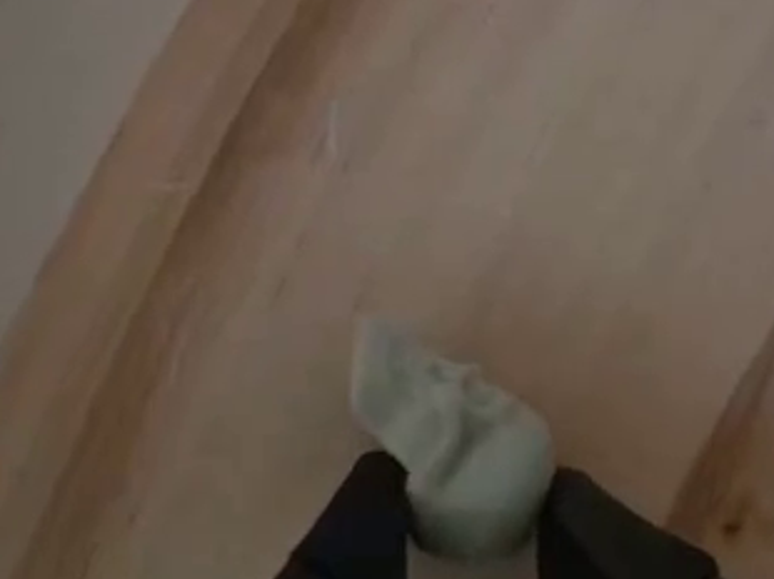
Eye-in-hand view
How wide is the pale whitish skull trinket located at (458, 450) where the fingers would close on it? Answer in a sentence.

The breadth of the pale whitish skull trinket located at (458, 450) is about 17 mm.

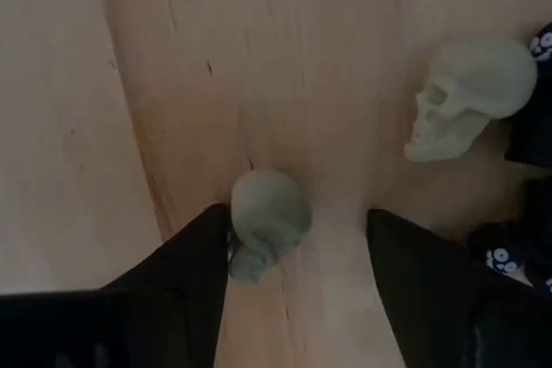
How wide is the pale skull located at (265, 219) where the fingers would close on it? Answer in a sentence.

The breadth of the pale skull located at (265, 219) is about 20 mm.

